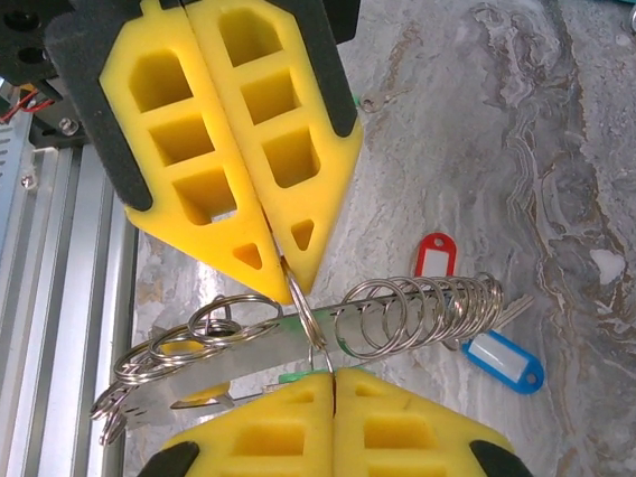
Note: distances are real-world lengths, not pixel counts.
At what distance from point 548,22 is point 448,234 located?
0.643 feet

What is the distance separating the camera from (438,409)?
0.240ft

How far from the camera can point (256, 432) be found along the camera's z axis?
0.240ft

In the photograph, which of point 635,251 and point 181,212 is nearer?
point 181,212

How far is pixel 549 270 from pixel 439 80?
0.517ft

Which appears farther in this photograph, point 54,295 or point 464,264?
point 54,295

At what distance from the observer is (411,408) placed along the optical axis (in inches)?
2.90

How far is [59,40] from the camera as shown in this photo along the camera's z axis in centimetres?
7.9

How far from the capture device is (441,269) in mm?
264

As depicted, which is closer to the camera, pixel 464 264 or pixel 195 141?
pixel 195 141

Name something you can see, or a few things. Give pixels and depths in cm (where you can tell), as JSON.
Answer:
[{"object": "keyring", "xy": [304, 316]}, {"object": "red-tagged key", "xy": [435, 253], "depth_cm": 26.8}]

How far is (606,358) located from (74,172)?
14.75 inches

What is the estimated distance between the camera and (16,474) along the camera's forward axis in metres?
0.255

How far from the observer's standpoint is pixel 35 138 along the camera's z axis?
34.1 centimetres

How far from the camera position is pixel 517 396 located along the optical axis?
0.232m

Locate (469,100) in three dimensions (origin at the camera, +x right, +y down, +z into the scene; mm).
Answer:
(109, -99, 308)

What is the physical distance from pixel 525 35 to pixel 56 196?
1.223ft

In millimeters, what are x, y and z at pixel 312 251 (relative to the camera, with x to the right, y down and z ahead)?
(-1, 3, 93)
